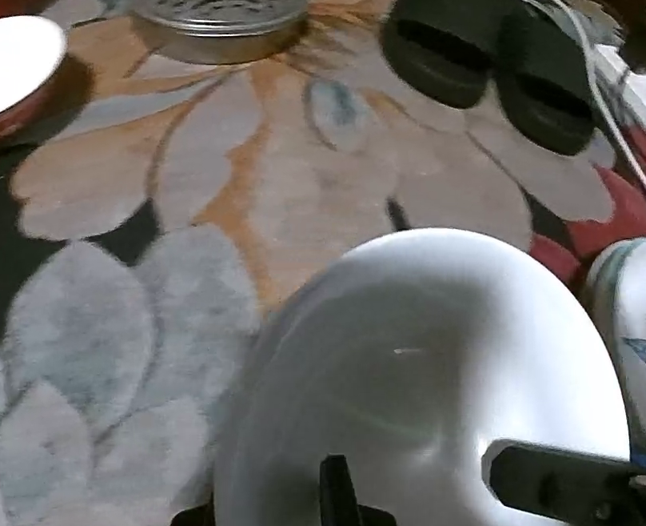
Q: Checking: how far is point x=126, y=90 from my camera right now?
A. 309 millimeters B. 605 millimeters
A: A
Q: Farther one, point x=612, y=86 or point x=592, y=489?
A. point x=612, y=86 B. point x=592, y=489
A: A
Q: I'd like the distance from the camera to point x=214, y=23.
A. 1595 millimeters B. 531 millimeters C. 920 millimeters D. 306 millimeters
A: D
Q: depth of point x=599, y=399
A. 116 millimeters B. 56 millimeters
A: A
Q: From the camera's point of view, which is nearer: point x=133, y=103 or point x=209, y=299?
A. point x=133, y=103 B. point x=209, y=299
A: B
